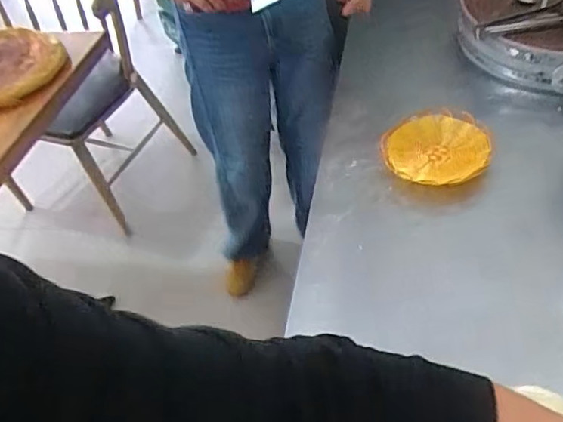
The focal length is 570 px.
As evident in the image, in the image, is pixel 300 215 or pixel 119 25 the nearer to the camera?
pixel 300 215

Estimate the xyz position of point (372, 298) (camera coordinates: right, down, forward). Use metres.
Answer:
(0.133, 0.126, 0.801)

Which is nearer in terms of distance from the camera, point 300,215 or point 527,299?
point 527,299

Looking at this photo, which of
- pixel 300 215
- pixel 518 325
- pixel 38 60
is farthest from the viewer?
pixel 300 215

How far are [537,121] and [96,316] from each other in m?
0.99

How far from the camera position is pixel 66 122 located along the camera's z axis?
1766 millimetres

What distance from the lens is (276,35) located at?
4.055 ft

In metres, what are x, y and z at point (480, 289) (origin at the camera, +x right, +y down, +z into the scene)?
(0.281, 0.111, 0.757)

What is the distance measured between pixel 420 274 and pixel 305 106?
2.312 ft

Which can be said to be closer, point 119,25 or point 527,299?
point 527,299

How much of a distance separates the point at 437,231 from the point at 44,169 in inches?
53.81

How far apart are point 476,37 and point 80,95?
1135mm

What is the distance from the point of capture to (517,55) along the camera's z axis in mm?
1021

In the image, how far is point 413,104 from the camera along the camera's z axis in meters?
1.34

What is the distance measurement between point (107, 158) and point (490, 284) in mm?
1749

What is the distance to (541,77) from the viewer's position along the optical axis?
102.9 cm

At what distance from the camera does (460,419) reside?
29.4cm

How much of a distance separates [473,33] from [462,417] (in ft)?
3.00

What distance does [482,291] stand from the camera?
0.76 meters

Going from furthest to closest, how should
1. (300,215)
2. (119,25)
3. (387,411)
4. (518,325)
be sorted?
(119,25) > (300,215) > (518,325) > (387,411)

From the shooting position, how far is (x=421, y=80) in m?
1.32

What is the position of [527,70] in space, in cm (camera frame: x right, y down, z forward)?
(47.2, -27.2, 103.6)

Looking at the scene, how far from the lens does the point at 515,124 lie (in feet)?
3.55
